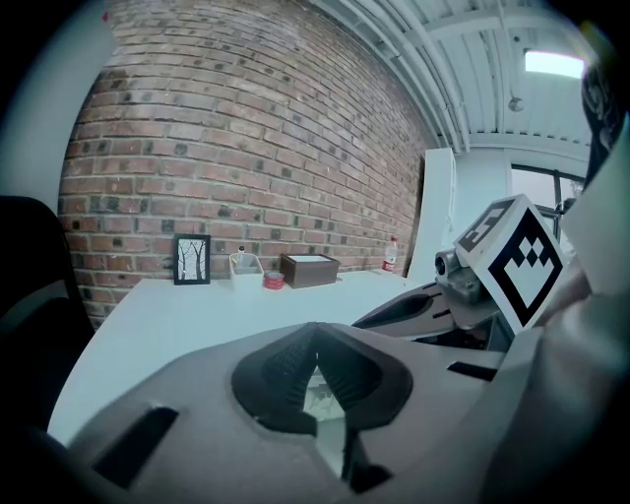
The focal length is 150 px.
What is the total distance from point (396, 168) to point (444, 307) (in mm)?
1166

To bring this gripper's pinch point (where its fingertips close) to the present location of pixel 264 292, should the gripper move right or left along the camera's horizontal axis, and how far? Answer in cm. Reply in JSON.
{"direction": "left", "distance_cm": 16.3}

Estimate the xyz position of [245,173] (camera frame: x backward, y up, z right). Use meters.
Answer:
(-0.429, 0.251, -0.229)

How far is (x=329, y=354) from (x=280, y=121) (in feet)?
2.178

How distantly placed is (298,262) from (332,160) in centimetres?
47.9

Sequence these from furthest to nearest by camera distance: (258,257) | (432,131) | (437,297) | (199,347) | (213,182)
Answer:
(432,131), (258,257), (213,182), (199,347), (437,297)

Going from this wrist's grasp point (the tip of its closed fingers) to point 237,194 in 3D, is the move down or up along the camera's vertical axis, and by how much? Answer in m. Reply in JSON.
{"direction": "up", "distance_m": 0.235}

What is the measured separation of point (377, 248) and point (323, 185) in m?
0.592

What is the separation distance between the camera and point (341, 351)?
0.248 feet

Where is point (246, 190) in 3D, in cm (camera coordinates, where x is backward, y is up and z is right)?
(-44.6, 19.8, -22.7)

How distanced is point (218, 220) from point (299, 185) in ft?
1.060

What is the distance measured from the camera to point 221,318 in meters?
0.276

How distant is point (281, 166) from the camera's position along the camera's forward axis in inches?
19.33

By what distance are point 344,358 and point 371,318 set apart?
8.7 cm

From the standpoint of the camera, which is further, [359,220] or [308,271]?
[359,220]

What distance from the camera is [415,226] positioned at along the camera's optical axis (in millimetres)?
1337

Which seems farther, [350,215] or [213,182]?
[350,215]

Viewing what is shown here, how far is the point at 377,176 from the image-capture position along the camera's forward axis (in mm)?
817

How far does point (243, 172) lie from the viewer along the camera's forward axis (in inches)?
16.73

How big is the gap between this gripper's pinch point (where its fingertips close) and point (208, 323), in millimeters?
284

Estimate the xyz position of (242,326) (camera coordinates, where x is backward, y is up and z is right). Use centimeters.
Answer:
(-27.1, -15.8, -15.1)

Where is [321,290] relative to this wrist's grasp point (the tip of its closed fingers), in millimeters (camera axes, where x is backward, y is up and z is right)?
(-405, -91, 13)

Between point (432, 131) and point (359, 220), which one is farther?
point (432, 131)

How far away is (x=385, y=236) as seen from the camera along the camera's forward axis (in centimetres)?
100.2

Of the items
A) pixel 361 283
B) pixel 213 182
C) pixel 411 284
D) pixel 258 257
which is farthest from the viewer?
pixel 411 284

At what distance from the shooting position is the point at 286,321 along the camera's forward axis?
1.051 feet

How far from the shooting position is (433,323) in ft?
0.265
